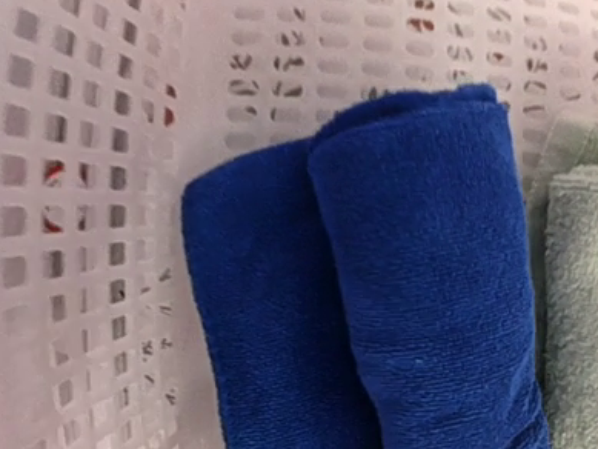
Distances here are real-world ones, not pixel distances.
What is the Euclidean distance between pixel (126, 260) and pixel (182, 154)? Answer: Around 1.9 in, point to point.
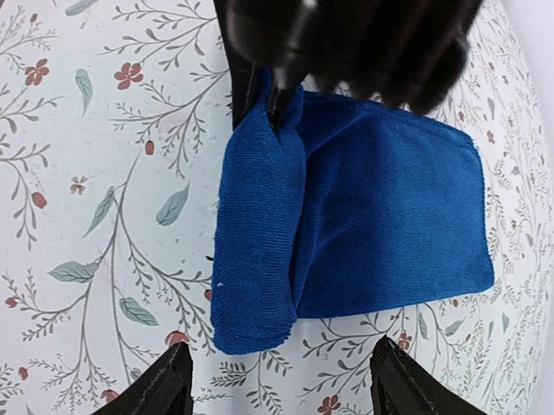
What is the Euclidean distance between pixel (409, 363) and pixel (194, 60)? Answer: Around 7.3 in, point to point.
